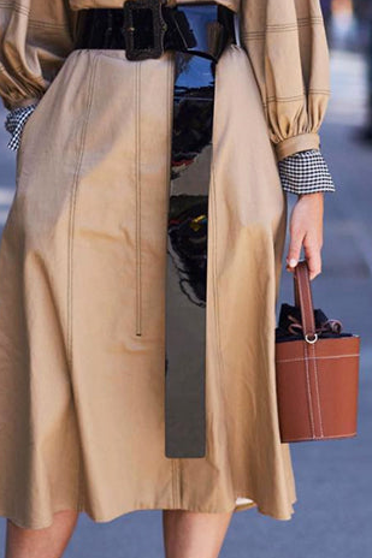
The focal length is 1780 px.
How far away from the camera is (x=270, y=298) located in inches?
132

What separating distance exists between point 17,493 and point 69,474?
104 mm

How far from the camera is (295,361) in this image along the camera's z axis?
3334mm

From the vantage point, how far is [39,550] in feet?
11.2

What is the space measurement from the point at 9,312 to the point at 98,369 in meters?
0.20

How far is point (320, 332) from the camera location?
11.2 ft

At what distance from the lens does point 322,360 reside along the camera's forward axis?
3.34 meters

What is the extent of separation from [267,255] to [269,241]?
0.03 meters

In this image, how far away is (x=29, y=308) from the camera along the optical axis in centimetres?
330

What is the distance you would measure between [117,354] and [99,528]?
1.56 metres

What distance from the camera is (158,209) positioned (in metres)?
3.32

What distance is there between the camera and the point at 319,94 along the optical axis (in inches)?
134

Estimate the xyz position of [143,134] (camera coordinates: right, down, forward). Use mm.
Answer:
(-78, -270, 3311)

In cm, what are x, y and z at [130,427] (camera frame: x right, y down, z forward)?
(-10, 28, 336)

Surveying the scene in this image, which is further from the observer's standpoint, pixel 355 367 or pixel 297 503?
pixel 297 503

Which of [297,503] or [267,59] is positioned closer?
[267,59]

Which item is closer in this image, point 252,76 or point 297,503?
point 252,76

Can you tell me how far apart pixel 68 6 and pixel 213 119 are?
1.39 feet

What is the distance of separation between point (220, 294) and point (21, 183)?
1.41 feet

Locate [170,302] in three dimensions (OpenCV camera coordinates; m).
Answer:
(-0.03, 0.04, 3.30)

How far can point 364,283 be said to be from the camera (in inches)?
345
